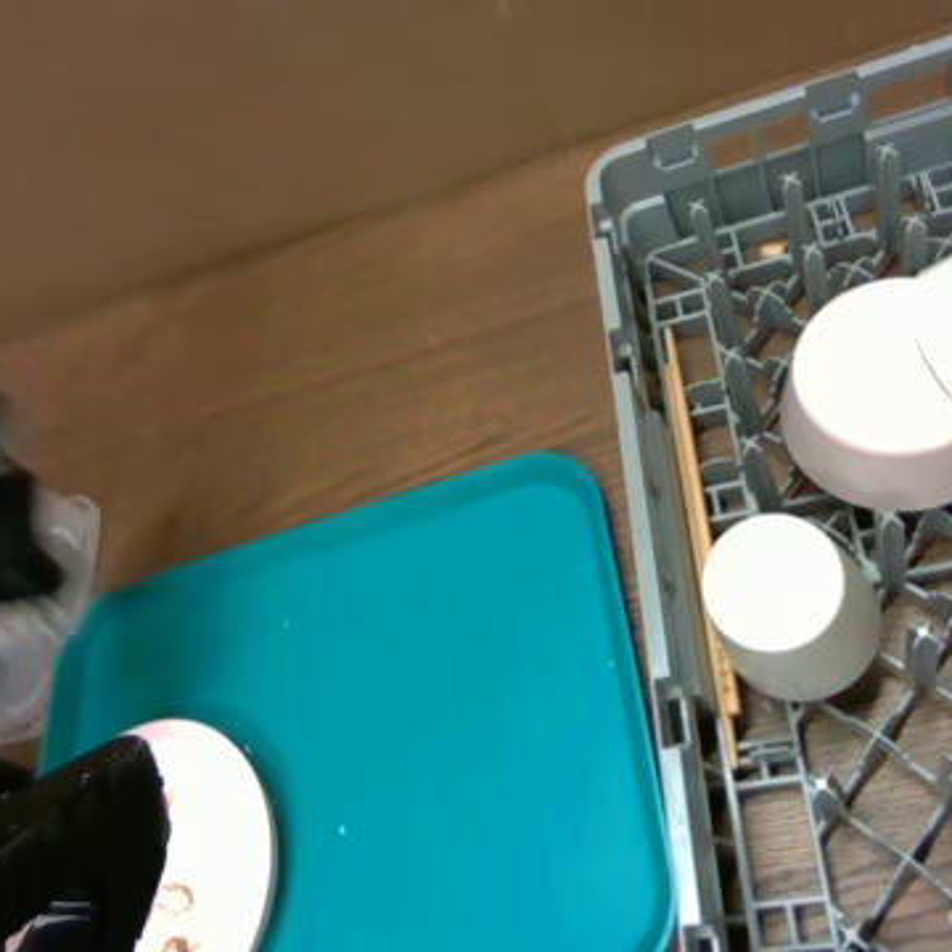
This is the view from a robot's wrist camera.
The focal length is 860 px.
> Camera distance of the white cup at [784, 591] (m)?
0.338 m
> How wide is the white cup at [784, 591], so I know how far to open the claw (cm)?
6.1 cm
